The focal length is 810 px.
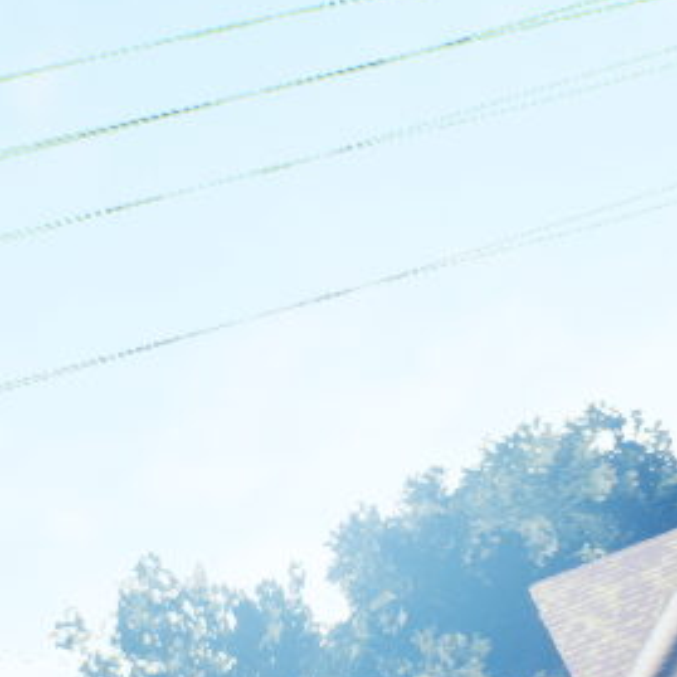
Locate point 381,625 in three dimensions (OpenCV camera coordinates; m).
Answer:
(3.00, 20.72, 54.58)

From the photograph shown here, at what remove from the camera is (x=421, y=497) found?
61452 millimetres

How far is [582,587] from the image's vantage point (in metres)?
24.8

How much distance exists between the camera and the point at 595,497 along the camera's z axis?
65471 millimetres

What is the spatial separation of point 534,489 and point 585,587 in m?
45.9

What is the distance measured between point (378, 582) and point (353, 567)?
4030mm

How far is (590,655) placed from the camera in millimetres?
21537

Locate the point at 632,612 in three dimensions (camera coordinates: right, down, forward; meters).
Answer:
(8.38, 8.05, 22.59)

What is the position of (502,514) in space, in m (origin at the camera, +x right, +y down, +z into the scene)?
(13.86, 15.76, 68.41)

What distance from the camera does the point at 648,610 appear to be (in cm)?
2244

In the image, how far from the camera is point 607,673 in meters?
20.6

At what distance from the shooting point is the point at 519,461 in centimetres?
7469

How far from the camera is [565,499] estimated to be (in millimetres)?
66814

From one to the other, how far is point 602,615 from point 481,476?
5405 centimetres

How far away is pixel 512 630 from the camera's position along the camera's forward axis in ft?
206
